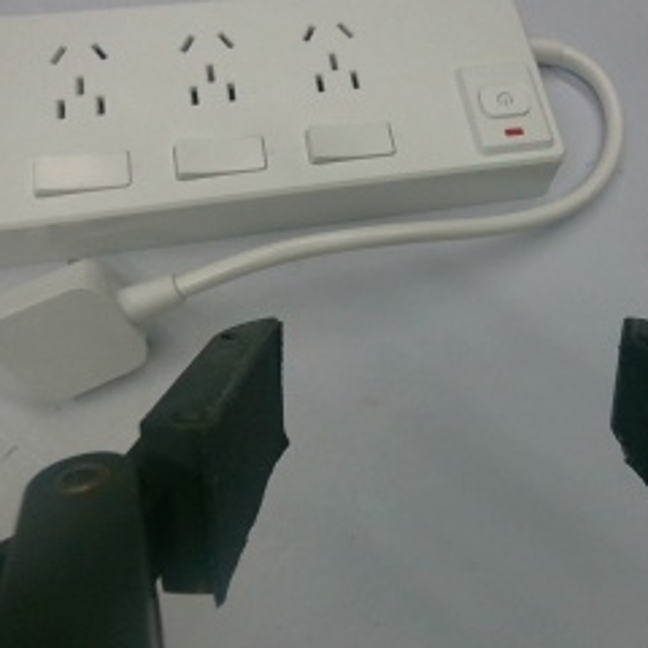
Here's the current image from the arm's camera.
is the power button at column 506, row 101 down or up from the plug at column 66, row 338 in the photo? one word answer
Up.
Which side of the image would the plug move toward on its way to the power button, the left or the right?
Right.
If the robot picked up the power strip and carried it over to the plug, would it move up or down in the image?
Down.
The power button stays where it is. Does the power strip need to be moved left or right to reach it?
Right.
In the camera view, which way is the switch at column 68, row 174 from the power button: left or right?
Left.
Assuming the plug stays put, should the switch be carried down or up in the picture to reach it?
Down.
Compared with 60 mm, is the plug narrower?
Yes.
